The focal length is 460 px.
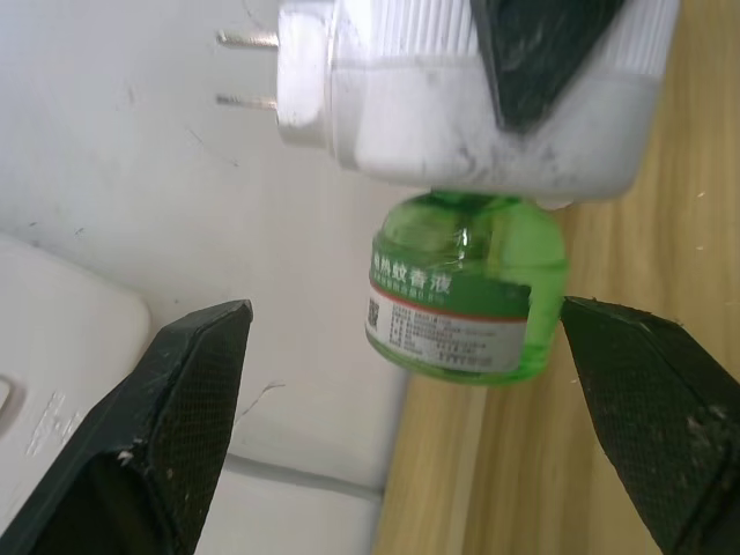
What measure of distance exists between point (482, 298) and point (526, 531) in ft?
0.617

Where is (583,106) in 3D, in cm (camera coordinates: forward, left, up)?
(6.1, -2.8, 2.3)

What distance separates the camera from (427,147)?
66 mm

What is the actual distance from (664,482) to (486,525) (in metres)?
0.197

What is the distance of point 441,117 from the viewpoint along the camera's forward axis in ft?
0.209

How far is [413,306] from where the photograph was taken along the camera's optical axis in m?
0.088

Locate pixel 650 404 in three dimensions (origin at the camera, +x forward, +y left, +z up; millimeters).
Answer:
(70, -43, -20)

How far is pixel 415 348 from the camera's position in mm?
90

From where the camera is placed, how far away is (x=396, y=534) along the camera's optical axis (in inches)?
10.57

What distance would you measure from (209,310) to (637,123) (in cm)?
8.3

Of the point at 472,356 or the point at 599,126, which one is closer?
the point at 599,126

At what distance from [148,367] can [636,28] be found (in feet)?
0.277

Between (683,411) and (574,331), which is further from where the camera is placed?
(574,331)

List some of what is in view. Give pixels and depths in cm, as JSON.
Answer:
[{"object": "green liquid bottle", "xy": [461, 289], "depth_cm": 8.6}]

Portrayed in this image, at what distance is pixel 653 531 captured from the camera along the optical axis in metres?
0.068

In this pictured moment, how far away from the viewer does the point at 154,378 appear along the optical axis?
6.6cm

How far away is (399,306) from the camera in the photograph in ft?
0.296
